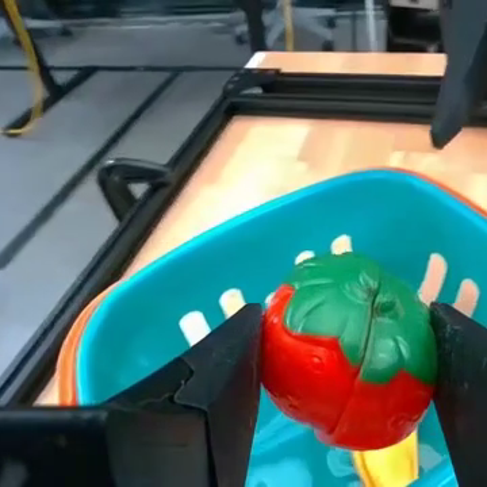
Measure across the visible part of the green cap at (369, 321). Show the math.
Actual size ~ 3.7 cm
Edges: (293, 269), (436, 367)
Apparent size = sqrt((436 - 293)**2 + (367 - 269)**2) = 173 px
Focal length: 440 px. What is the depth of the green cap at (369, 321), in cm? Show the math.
Distance from the camera = focal length * actual size / apparent size = 440 * 3.7 / 173 = 9.4 cm
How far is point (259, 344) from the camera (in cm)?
8.9
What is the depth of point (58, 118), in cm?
232.0
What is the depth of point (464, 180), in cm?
40.1
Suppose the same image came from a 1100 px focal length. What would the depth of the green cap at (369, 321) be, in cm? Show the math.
Distance from the camera = focal length * actual size / apparent size = 1100 * 3.7 / 173 = 23.5 cm
